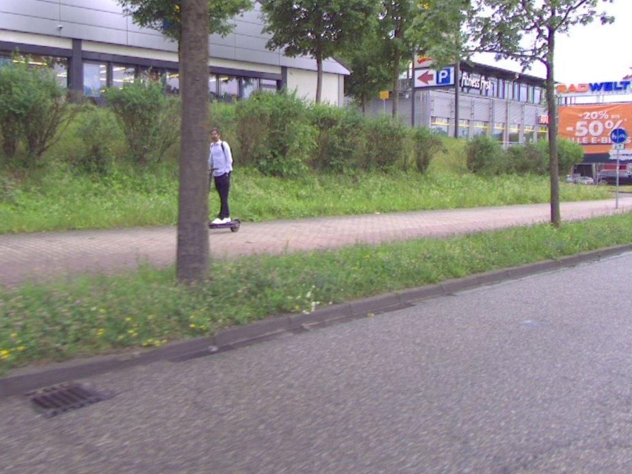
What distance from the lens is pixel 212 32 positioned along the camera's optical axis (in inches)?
260

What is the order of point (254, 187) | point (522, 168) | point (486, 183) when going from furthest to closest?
point (522, 168) → point (486, 183) → point (254, 187)

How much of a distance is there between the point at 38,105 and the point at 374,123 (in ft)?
44.2

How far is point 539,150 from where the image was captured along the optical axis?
3424cm

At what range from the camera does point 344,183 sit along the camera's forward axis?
22080mm

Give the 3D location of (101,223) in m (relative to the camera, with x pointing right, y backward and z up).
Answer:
(-4.25, -12.34, 0.24)

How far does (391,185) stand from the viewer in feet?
79.7

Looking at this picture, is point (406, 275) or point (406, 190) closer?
point (406, 275)

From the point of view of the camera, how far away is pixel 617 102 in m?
45.8

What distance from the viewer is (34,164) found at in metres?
14.6

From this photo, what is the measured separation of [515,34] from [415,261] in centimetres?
631

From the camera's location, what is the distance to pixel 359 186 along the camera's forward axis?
22942mm

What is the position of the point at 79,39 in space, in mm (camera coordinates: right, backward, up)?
(-9675, -24825, 7748)

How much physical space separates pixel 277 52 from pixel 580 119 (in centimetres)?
2369

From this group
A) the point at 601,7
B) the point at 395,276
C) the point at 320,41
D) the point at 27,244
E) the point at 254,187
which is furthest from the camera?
the point at 320,41

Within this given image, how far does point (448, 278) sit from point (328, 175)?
43.9 feet

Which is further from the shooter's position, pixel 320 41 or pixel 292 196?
pixel 320 41

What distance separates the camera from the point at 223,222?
12.6 metres

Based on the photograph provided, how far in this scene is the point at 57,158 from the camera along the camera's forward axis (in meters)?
15.5

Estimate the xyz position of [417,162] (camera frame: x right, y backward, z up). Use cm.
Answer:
(421, -2845, 310)

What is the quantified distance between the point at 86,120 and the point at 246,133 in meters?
5.63

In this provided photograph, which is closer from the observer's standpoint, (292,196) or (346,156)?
(292,196)

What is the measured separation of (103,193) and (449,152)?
22.1 m
